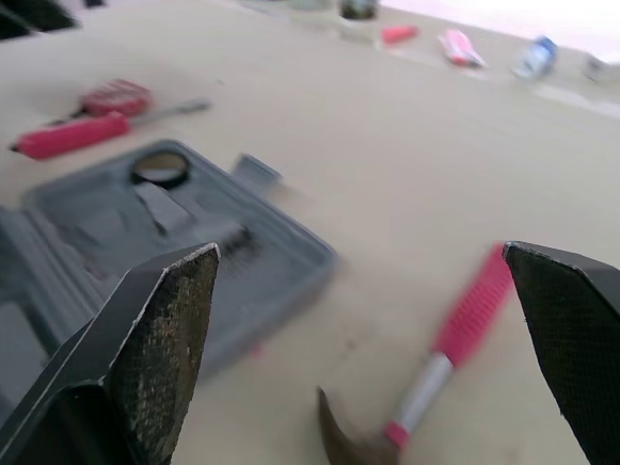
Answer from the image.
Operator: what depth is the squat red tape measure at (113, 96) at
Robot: 40.5 cm.
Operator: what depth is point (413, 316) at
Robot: 22.6 cm.
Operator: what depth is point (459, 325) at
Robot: 21.3 cm.
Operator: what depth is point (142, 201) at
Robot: 28.9 cm.
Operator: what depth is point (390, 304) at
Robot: 23.2 cm.
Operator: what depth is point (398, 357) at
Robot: 20.7 cm.
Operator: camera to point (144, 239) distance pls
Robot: 26.3 cm.
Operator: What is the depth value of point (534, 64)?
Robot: 47.8 cm.
